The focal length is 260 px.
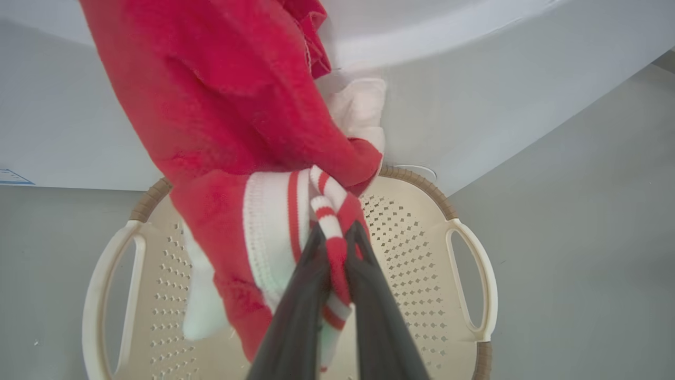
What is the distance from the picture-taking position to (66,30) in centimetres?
13.5

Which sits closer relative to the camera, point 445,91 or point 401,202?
point 445,91

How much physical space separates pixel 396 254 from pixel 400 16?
0.746 ft

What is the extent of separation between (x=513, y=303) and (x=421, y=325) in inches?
11.12

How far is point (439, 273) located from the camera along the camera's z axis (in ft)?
0.809

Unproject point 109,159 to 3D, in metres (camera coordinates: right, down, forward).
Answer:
(-0.242, -0.047, 0.257)

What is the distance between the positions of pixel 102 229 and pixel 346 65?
352 millimetres

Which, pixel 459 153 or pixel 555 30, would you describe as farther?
pixel 459 153

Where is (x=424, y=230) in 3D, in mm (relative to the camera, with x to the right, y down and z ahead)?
(85, 27, 264)

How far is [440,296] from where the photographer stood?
0.242 metres

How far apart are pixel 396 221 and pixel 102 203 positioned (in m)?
0.372

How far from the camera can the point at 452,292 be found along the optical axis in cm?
23.1

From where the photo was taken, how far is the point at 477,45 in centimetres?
16.8

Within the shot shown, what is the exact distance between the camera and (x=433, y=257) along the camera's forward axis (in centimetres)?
25.5

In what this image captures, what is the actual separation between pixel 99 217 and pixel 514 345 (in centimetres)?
62.7

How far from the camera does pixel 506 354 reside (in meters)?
0.401

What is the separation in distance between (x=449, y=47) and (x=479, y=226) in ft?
1.196

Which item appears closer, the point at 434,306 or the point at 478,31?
the point at 478,31

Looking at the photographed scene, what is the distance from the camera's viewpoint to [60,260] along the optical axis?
0.282 m

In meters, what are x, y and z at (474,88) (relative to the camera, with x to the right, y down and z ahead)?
(0.109, -0.095, 0.208)

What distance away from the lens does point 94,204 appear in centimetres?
31.3
